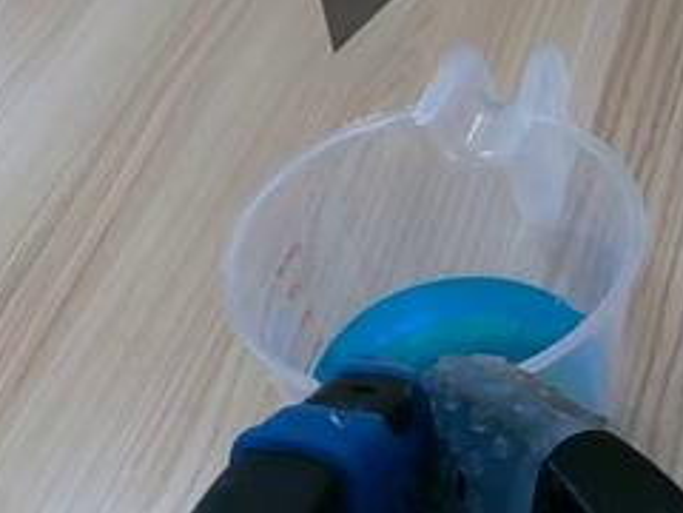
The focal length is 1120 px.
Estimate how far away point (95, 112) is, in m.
0.464
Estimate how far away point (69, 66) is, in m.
0.492
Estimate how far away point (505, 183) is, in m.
0.281
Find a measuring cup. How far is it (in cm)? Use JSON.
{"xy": [462, 223], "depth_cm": 29.3}
